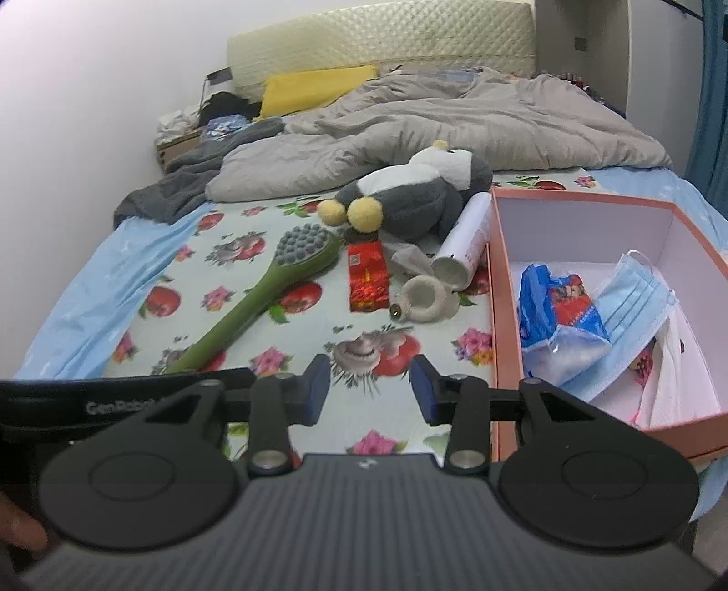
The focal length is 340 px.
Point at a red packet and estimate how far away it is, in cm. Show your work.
Location: (367, 280)
Endpoints: (367, 241), (370, 312)
Size in the image = √((370 - 367)² + (312 - 241)²) = 71 px
Real size ≈ 10.2 cm
Depth = focal length × real size / size in the image = 340 × 10.2 / 71 = 48.8 cm
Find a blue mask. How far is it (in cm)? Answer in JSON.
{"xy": [632, 299], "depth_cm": 27.1}
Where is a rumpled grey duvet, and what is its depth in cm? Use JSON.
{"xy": [455, 113], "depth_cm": 76.6}
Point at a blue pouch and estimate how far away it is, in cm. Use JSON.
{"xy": [554, 318], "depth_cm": 29.7}
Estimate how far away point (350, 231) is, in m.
0.59
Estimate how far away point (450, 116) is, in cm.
75.2
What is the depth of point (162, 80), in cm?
150.8
